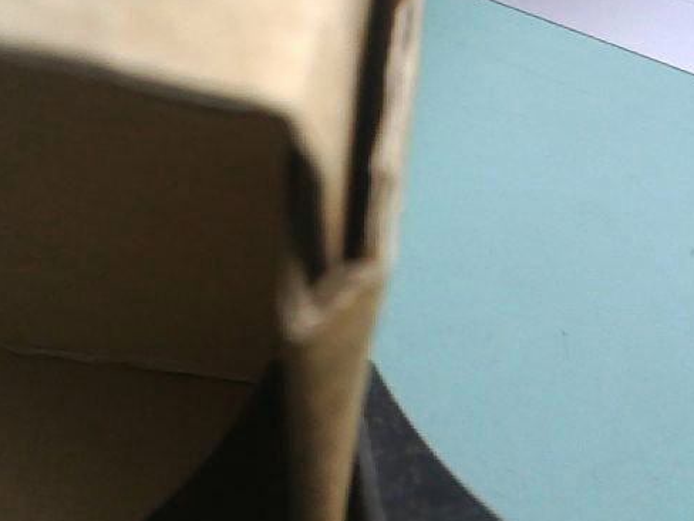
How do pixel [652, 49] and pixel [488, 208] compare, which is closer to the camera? pixel [488, 208]
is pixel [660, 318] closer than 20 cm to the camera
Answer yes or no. no
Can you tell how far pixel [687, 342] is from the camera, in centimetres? 31.1 cm
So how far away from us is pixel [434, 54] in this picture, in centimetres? 39.5 cm
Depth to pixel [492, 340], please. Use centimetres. 29.4 cm
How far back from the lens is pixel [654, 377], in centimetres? 29.7 cm
